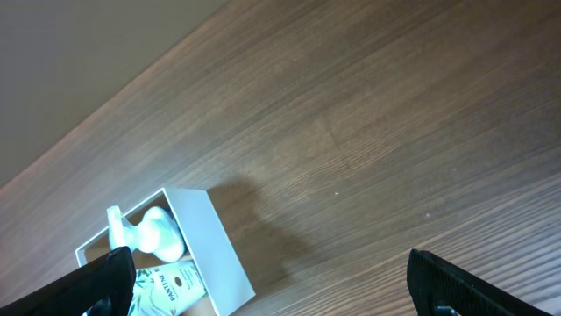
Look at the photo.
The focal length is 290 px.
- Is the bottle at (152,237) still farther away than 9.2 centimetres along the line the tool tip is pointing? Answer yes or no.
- Yes.
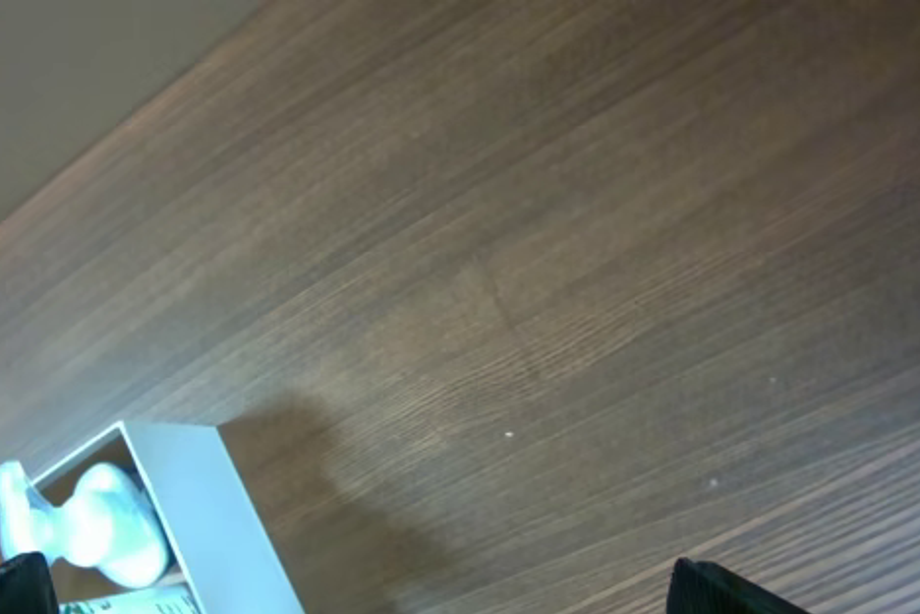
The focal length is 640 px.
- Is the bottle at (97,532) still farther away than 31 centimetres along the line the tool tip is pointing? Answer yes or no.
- No.
